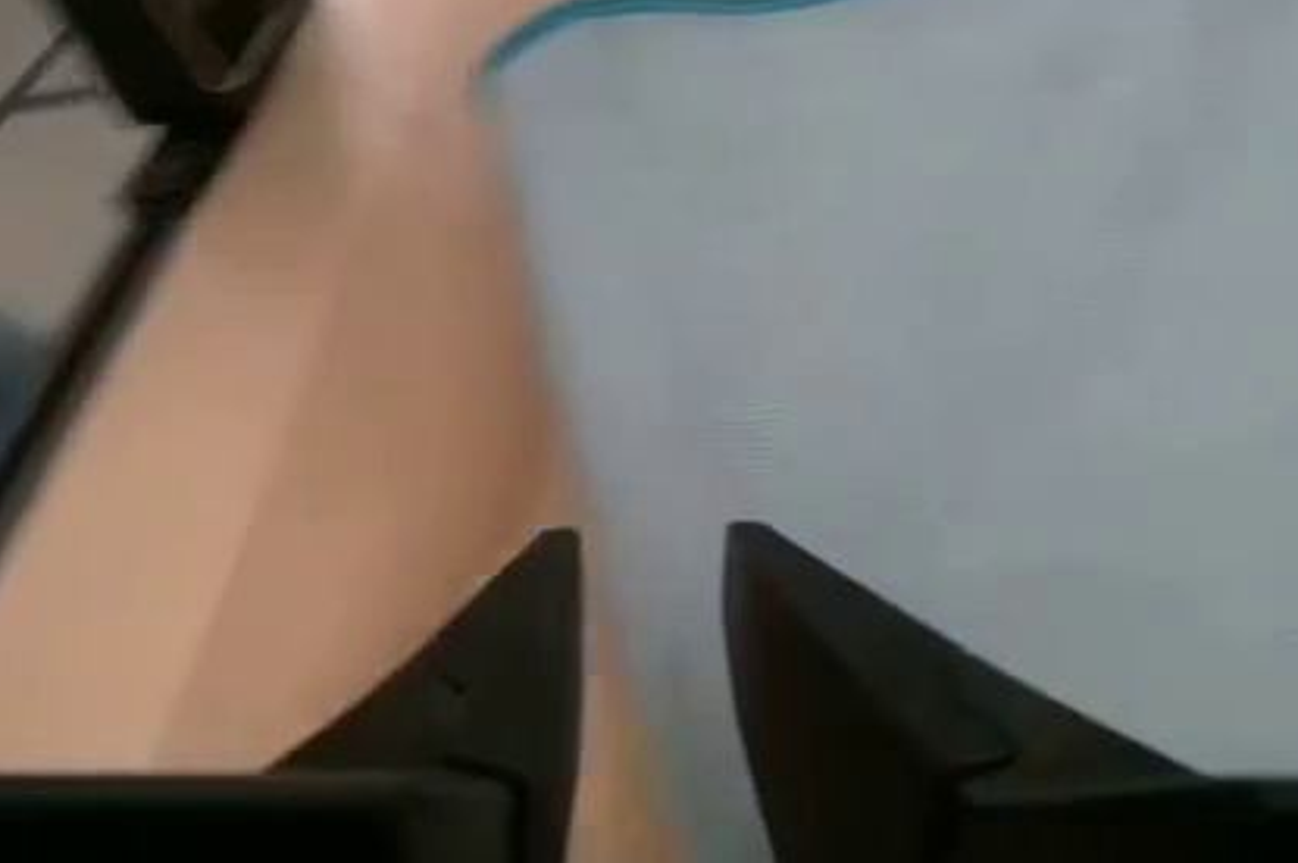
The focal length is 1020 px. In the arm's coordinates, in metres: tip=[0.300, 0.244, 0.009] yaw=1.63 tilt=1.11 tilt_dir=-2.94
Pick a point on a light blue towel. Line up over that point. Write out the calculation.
Light blue towel: pixel (1036, 226)
Going straight down, the gripper lands at: (687, 662)
Gap right in the image ~ 0.060 m
Gap up in the image ~ 0.065 m
Image right, in the arm's axes = (cos(yaw), sin(yaw)) = (cos(1.63), sin(1.63)) = (-0.059, 0.998)
Image up, in the arm's axes = (-sin(yaw), cos(yaw)) = (-0.998, -0.059)
Move = gap right * image right + gap up * image up = 0.060 * (-0.059, 0.998) + 0.065 * (-0.998, -0.059) = (-0.068, 0.056) m
Target = tip + move = (0.300, 0.244) + (-0.068, 0.056) = (0.232, 0.300) m
Distance to move = sqrt((-0.068)**2 + 0.056**2) = 0.088 m
Lined up to begin with (within 0.02 m)? 0.088 >= 0.02, so no
